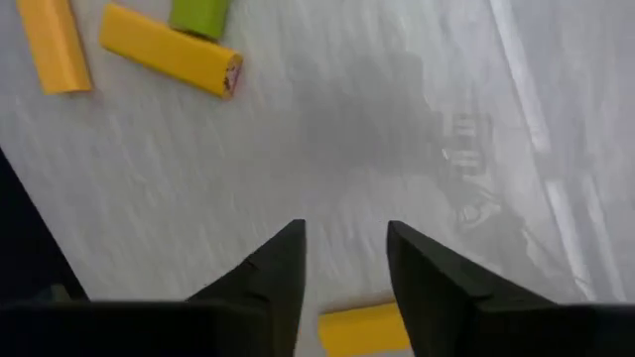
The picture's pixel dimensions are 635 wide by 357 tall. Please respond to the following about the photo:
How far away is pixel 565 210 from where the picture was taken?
16.4 centimetres

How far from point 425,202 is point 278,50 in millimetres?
114

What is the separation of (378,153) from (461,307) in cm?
11.8

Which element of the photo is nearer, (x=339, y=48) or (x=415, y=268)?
(x=415, y=268)

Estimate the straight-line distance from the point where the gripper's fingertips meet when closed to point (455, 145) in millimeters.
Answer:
91

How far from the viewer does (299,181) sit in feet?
0.626

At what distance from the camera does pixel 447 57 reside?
0.512 ft

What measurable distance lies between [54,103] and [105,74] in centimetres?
4.8

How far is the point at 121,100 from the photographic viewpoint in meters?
0.201

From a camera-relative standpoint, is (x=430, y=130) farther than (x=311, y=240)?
No

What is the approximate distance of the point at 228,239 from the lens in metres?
0.213

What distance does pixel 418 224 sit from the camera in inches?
7.18

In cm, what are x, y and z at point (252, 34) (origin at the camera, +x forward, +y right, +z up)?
(17.3, -3.4, 7.8)

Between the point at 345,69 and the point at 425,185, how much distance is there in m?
0.075

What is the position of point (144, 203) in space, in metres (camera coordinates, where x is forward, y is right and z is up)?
(0.220, -0.117, -0.016)

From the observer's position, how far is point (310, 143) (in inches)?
7.20

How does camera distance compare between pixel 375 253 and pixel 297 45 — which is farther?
pixel 375 253

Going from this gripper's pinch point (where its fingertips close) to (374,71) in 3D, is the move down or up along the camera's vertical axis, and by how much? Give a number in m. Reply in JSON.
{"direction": "up", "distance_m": 0.074}

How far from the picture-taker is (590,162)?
6.10 inches

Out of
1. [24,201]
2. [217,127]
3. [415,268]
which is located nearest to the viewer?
[415,268]

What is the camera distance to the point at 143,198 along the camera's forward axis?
219mm

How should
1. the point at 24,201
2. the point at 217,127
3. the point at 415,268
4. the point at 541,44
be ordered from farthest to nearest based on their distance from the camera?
the point at 24,201 > the point at 217,127 > the point at 541,44 > the point at 415,268

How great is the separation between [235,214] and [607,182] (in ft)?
0.657

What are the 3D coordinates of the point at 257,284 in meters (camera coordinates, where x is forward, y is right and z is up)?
(0.063, -0.011, -0.020)

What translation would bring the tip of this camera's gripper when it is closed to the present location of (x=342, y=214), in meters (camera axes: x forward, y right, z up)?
(0.081, 0.005, -0.002)

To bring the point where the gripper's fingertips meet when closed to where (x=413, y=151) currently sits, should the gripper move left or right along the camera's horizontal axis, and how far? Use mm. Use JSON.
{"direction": "right", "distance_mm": 41}

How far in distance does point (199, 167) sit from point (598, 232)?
0.730ft
